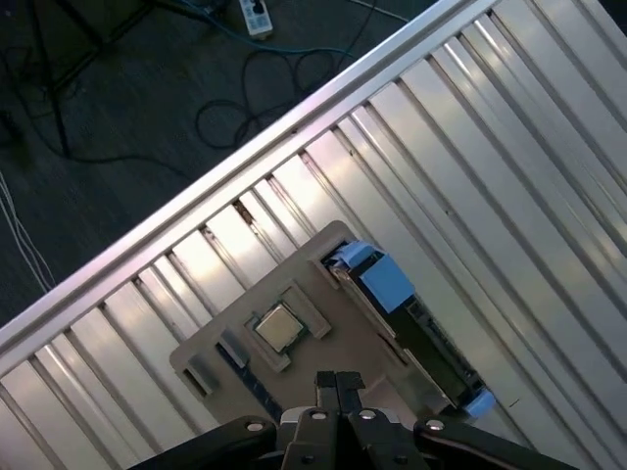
Side to side, the width of the small square silver processor chip is about 3.4 cm.
The distance separating the small square silver processor chip at (279, 327) and the power strip at (260, 23) is roughly 116.4 cm.
